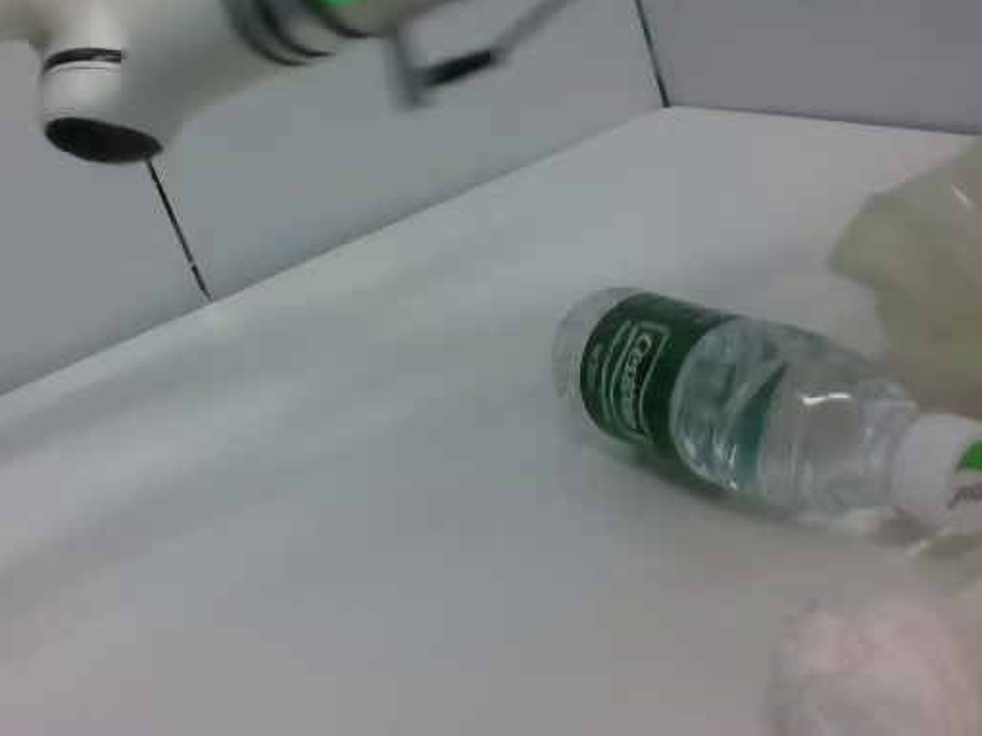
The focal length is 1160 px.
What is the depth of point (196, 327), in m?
0.840
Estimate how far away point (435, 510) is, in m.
0.483
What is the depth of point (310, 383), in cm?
66.3
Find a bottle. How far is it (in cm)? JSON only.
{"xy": [771, 410], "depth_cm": 38.6}
